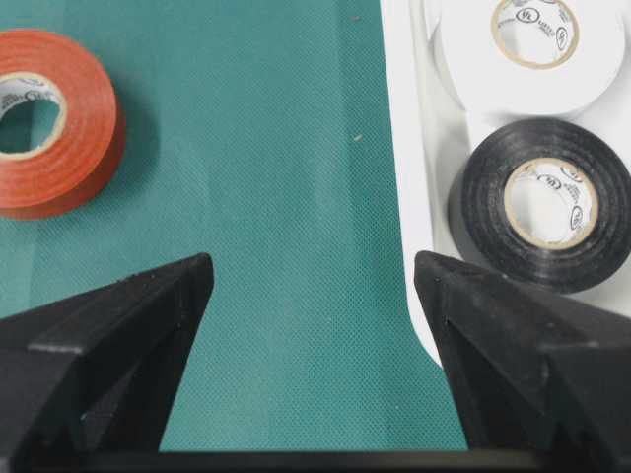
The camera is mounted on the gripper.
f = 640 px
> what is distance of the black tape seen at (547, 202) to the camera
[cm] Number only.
26.5
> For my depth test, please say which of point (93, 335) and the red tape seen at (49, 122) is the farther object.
red tape seen at (49, 122)
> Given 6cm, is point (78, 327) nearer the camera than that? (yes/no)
No.
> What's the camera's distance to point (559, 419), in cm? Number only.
8.3
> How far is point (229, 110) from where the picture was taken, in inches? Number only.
10.7
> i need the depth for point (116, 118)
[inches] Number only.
9.8
